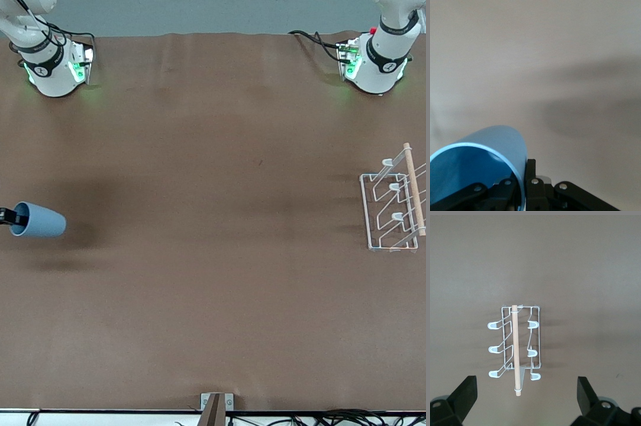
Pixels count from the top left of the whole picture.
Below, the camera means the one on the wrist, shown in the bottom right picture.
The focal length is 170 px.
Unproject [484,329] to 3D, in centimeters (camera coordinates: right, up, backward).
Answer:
(-18.6, -3.5, -62.3)

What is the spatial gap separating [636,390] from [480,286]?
2.304 ft

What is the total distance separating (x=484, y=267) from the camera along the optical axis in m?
0.594

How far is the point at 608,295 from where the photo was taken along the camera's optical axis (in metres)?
0.600

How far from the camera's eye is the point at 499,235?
0.579 metres

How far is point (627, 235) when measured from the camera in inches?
22.57

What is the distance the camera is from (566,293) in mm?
601

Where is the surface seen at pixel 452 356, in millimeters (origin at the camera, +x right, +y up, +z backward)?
(-310, -136, -637)

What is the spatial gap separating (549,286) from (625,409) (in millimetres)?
564

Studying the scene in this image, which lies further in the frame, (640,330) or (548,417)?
(548,417)

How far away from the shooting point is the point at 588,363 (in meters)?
0.634

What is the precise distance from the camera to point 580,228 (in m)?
0.572

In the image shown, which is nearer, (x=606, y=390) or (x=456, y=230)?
(x=456, y=230)

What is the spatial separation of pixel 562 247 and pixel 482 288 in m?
0.315

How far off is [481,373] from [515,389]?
23.5 cm

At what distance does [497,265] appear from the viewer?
59.2 centimetres

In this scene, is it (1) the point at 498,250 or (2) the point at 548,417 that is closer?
(1) the point at 498,250
